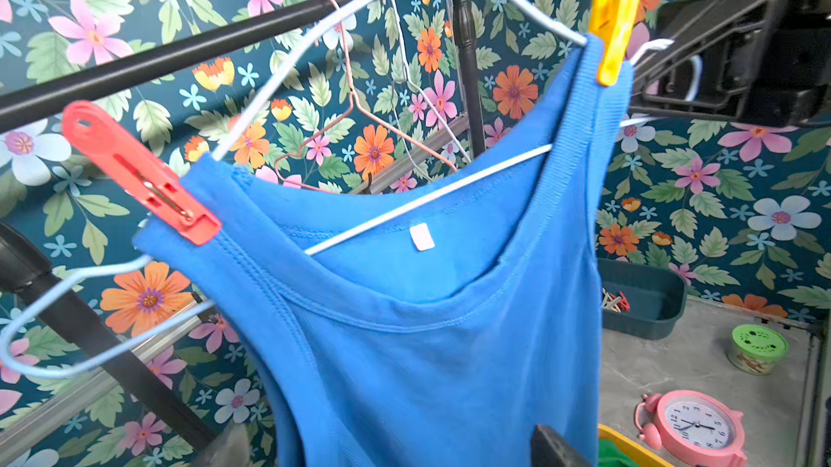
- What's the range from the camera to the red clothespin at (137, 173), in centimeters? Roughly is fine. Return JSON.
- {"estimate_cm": 13}
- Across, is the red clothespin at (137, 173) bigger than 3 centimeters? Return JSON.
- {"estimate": false}
